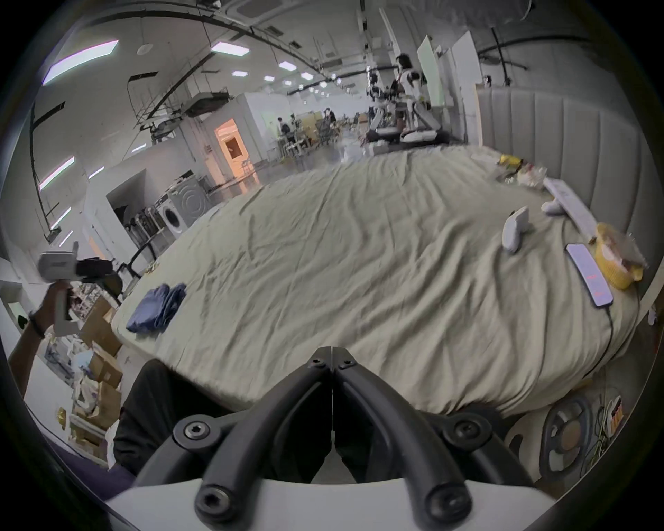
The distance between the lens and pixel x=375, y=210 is 0.494 m.
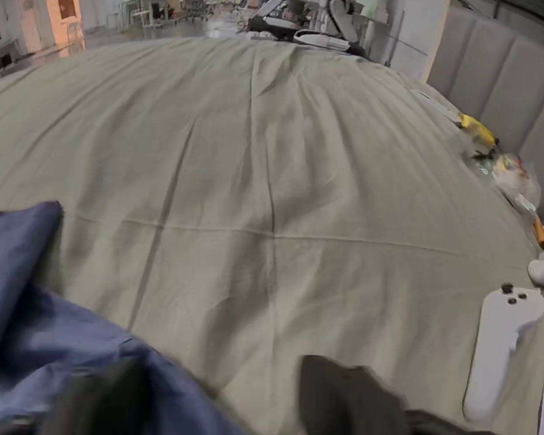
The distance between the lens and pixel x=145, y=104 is 0.251 m.
